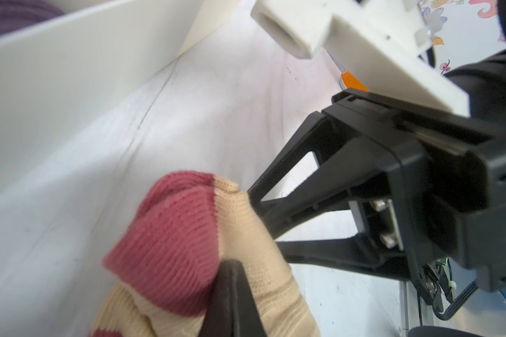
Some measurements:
<question>I need the distance between the fingertips and the organizer at (25, 86). Report lengths in centimetres.</question>
<answer>9.6</answer>
